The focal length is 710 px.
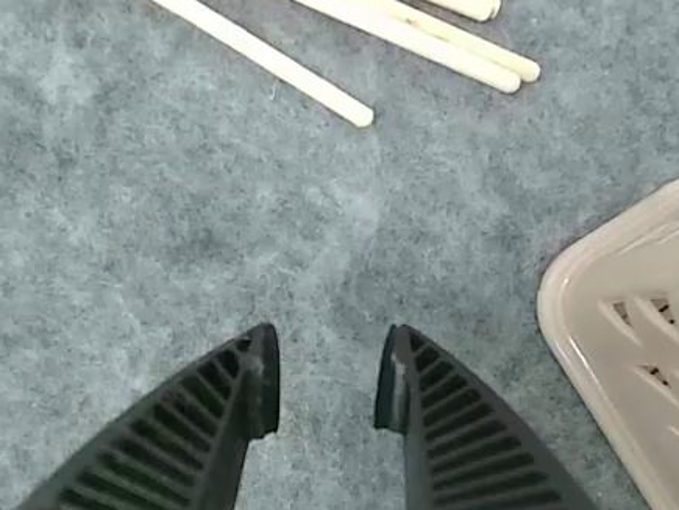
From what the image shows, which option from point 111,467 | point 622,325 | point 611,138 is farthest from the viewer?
point 611,138

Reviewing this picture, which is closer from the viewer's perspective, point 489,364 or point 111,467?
point 111,467

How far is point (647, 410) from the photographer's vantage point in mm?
171

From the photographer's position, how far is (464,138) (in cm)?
19.5

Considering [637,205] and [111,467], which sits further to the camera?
[637,205]

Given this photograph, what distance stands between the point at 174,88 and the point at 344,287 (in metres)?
0.069

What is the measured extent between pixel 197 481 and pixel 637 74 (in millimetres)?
174

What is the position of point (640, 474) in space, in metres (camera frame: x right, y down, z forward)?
(0.077, 0.056, 0.187)

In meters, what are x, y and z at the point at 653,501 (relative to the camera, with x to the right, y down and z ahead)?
(0.080, 0.063, 0.186)

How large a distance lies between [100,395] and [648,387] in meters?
0.127

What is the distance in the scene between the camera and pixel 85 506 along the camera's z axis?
8.7cm

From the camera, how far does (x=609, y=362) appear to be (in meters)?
0.175

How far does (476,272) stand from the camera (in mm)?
190

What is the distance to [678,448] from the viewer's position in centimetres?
16.6

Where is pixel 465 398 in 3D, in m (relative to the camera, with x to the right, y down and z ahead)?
(0.020, 0.023, 0.113)

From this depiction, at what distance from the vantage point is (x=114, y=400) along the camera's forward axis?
171 mm

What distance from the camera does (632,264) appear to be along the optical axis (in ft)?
0.515

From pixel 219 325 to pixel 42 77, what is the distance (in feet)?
0.255

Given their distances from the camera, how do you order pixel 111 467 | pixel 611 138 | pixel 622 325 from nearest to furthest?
1. pixel 111 467
2. pixel 622 325
3. pixel 611 138

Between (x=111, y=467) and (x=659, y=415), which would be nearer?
(x=111, y=467)

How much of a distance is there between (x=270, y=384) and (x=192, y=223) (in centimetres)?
6.9

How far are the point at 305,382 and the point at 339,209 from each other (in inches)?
1.79

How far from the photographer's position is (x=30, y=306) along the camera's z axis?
0.170 meters
